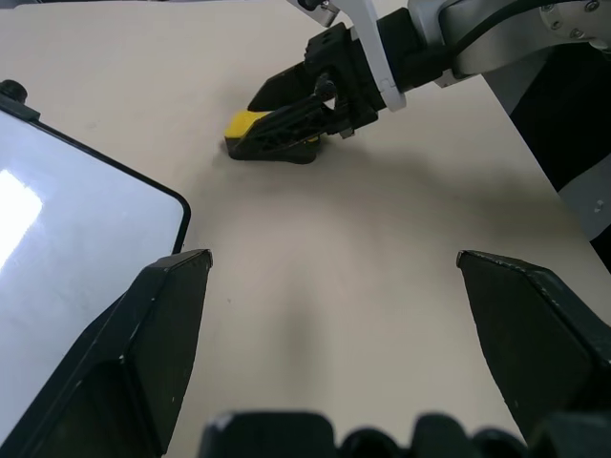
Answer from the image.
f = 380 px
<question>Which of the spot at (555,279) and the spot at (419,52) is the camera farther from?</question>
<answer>In this photo, of the spot at (555,279) and the spot at (419,52), the more distant one is the spot at (419,52).</answer>
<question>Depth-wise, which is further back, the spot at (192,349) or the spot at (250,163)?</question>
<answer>Ranking the spot at (192,349) and the spot at (250,163) by depth, the farther comes out as the spot at (250,163).</answer>
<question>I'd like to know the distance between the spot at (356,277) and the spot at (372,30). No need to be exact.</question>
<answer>In the real scene, the spot at (356,277) and the spot at (372,30) are separated by 14 centimeters, point to point.</answer>
